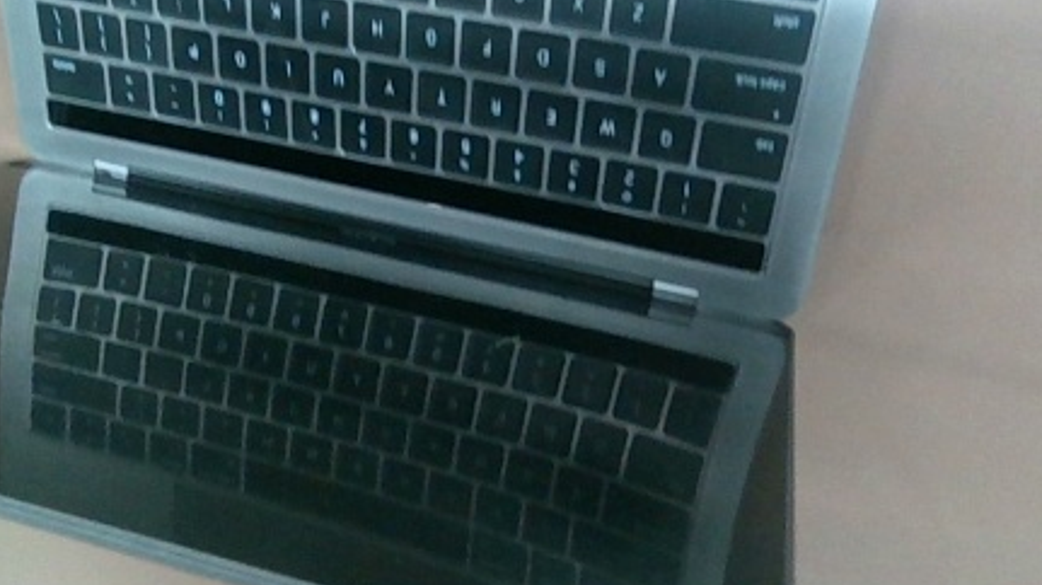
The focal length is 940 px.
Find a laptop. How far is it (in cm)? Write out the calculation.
Position in the image: (441, 15)
Edge pixels: (22, 189), (830, 189)
Apparent span = 830 - 22 = 808 px
Actual span: about 27.8 cm
Depth = focal length * actual span / apparent span = 940 * 27.8 / 808 = 32.3 cm
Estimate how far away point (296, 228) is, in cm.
32.9
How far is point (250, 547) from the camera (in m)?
0.142
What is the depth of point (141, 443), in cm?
16.8
